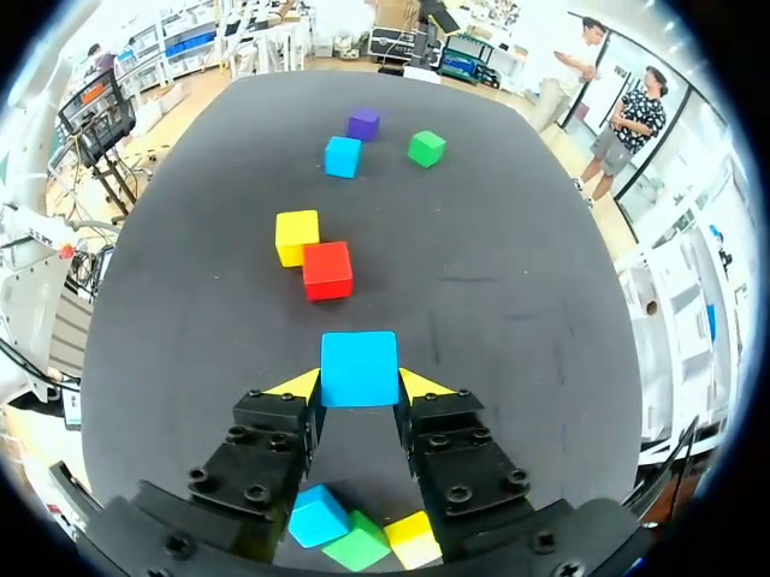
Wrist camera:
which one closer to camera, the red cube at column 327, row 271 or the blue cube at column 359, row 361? The blue cube.
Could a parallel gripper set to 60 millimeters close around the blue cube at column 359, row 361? Yes.
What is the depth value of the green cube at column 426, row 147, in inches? Roughly 9.8 inches.
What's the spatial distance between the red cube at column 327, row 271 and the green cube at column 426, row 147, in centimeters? Roughly 18.9 centimeters.
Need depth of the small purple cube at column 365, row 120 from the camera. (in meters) Roughly 0.255 meters.
